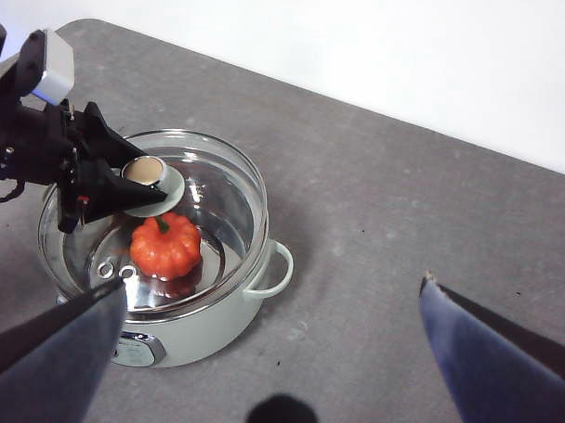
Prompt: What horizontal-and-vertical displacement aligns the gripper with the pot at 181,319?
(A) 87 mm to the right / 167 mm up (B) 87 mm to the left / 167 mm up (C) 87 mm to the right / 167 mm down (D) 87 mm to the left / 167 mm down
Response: (D) 87 mm to the left / 167 mm down

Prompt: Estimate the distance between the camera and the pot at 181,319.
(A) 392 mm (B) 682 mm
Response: (A) 392 mm

